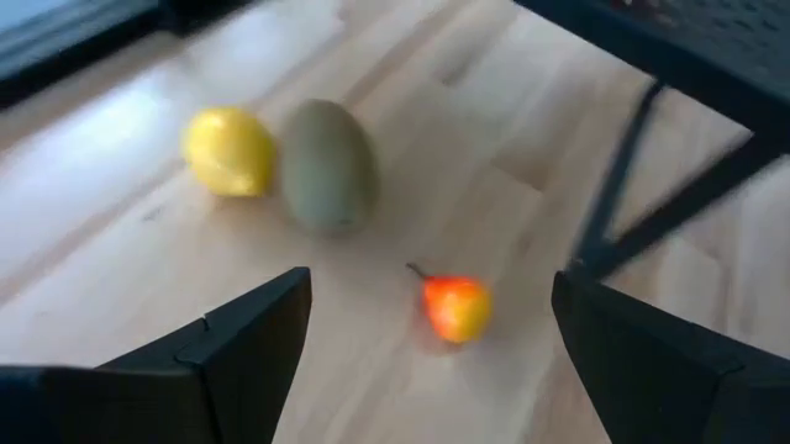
(1) Is the yellow lemon near (228,151) right of the gripper or left of it?
Solution: Left.
(2) The brownish-green kiwi near (328,165) is on the left or the right of the end effector?
Solution: Left.
(3) How much should the hand move up or down, in its own frame, to line up with the brownish-green kiwi near (328,165)?
Solution: Up: 1.8cm.
(4) In the left-right direction, how far is the small orange-red pear near (456,307) from the fingers?
Solution: Right: 1.6cm.
(5) What forward advance puts the fingertips level with the yellow lemon near (228,151)?
Solution: 9.6cm.
